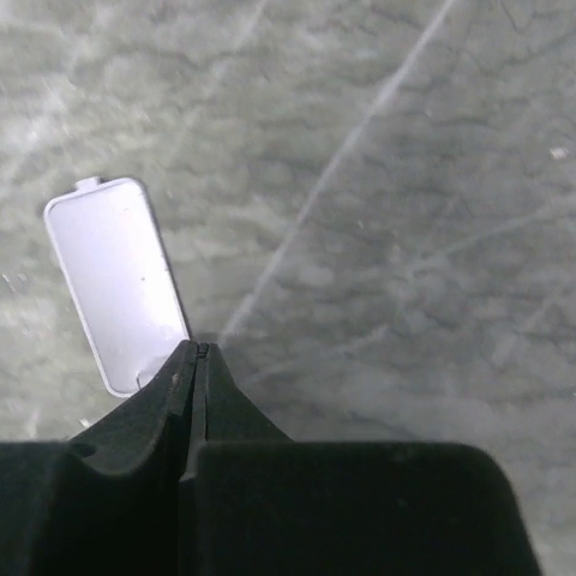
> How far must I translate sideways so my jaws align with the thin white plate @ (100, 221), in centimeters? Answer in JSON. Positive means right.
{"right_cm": -2.7}
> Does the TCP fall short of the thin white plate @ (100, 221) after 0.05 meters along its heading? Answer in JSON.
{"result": false}
